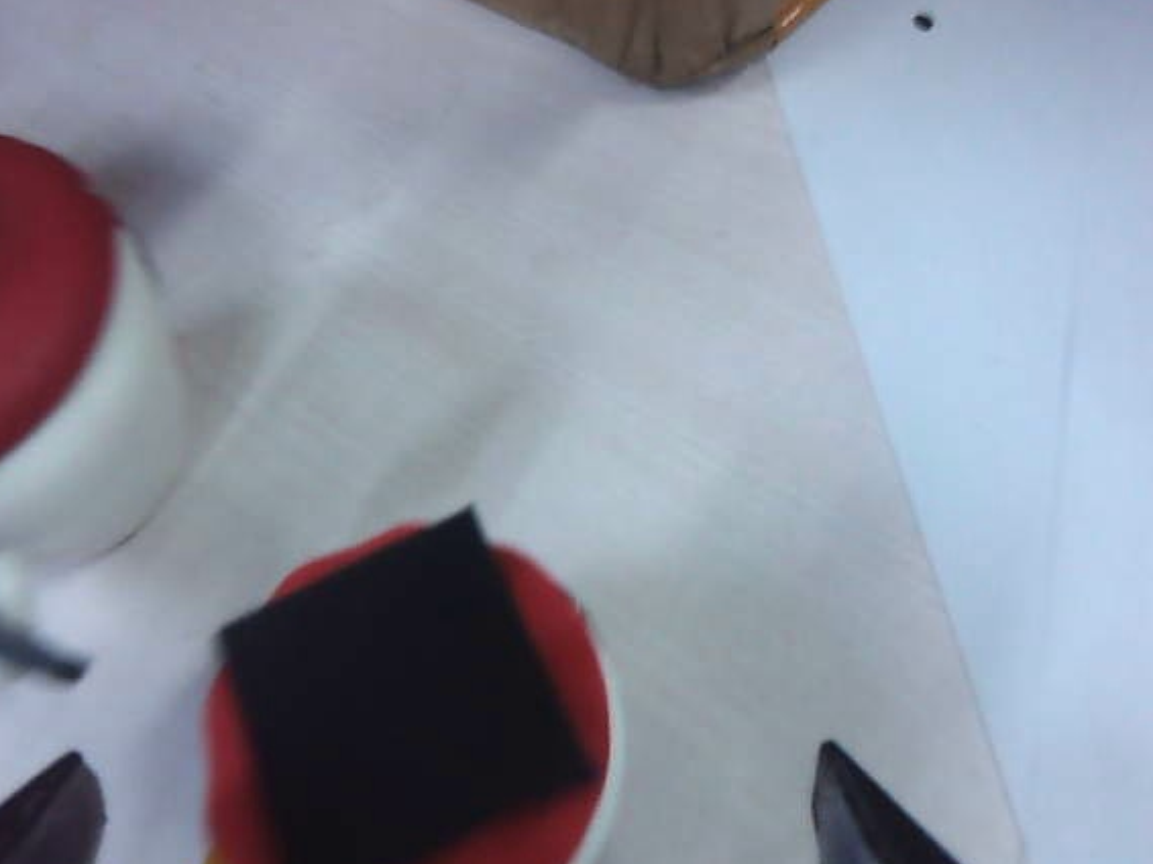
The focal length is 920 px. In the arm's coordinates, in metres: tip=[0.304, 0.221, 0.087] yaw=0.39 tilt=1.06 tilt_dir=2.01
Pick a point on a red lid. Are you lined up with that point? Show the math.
Red lid: at (7, 351)
Spot straight below the gripper: (478, 773)
Offset right in the image ≈ -0.065 m
Offset up in the image ≈ 0.050 m
Image right, in the arm's axes = (cos(yaw), sin(yaw)) = (cos(0.39), sin(0.39)) = (0.925, 0.380)
Image up, in the arm's axes = (-sin(yaw), cos(yaw)) = (-0.380, 0.925)
Move = offset right × image right + offset up × image up = -0.065 × (0.925, 0.380) + 0.050 × (-0.380, 0.925) = (-0.079, 0.022) m
Goal = tip + move = (0.304, 0.221) + (-0.079, 0.022) = (0.225, 0.243) m
Length of the move = √((-0.079)² + 0.022²) = 0.082 m
Lined up (within 0.02 m)? 0.082 ≥ 0.02, so no
